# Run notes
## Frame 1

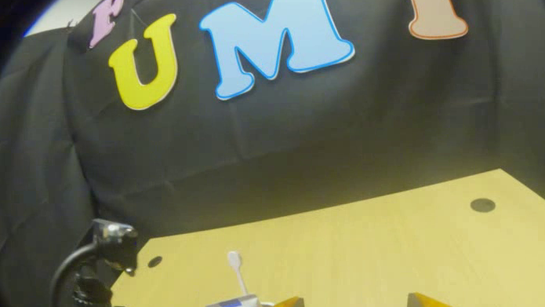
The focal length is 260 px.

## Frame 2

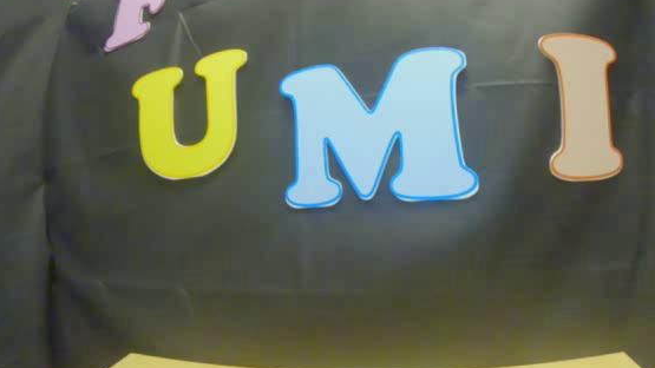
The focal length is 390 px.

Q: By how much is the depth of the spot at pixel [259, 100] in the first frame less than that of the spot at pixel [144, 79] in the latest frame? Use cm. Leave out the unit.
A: 23.1
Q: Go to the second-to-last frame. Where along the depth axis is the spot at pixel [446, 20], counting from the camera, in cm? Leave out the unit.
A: 36.5
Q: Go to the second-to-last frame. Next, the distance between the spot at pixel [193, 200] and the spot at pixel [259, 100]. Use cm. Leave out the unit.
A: 39.0
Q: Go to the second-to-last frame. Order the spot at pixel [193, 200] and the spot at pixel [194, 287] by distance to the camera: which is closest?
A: spot at pixel [194, 287]
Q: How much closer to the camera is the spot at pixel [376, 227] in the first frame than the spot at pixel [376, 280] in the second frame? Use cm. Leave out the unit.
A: 20.5
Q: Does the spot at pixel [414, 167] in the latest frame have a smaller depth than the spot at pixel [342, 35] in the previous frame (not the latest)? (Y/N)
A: N
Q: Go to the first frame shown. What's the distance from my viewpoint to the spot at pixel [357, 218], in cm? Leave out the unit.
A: 50.7
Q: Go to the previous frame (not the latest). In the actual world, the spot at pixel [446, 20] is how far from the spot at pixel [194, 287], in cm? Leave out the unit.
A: 82.3
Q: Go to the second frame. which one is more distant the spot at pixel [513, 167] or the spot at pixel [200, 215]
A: spot at pixel [200, 215]
